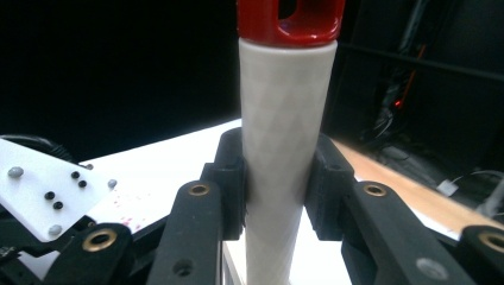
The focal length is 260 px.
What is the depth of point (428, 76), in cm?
153.9
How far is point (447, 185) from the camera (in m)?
1.426
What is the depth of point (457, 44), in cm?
141.6
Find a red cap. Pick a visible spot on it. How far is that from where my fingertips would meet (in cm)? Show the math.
Where the fingertips would meet: pixel (272, 157), depth ≈ 11.2 cm
Red cap: pixel (308, 29), depth ≈ 6.3 cm
Ahead = object depth - fingertip depth = 6.3 - 11.2 = -4.9 cm
Right of the fingertips ≈ 0.5 cm
Down from the fingertips ≈ -3.4 cm
Distance = sqrt(ahead^2 + right^2 + down^2) = sqrt((-4.9)^2 + 0.5^2 + (-3.4)^2) = 6.0 cm
